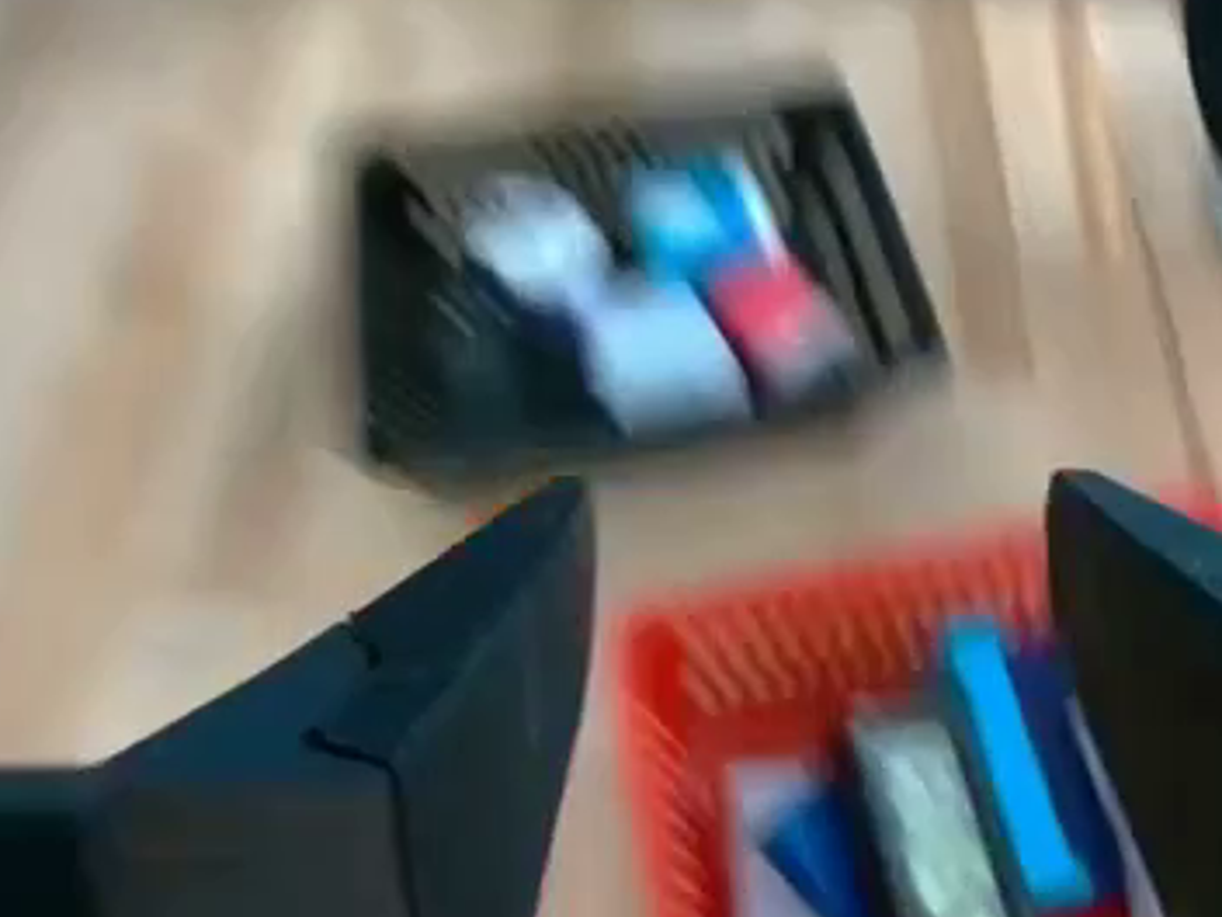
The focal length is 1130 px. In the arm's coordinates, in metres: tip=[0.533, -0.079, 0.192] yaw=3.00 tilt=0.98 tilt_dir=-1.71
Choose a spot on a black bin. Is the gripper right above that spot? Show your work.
Black bin: at (640, 296)
Where the gripper would land: (784, 877)
Gap right in the image ≈ -0.040 m
Gap up in the image ≈ 0.154 m
Image right, in the arm's axes = (cos(yaw), sin(yaw)) = (cos(3.00), sin(3.00)) = (-0.990, 0.141)
Image up, in the arm's axes = (-sin(yaw), cos(yaw)) = (-0.141, -0.990)
Move = gap right × image right + gap up × image up = -0.040 × (-0.990, 0.141) + 0.154 × (-0.141, -0.990) = (0.018, -0.158) m
Target = tip + move = (0.533, -0.079) + (0.018, -0.158) = (0.551, -0.237) m
Distance to move = √(0.018² + (-0.158)²) = 0.159 m
Lined up (within 0.02 m)? 0.159 ≥ 0.02, so no
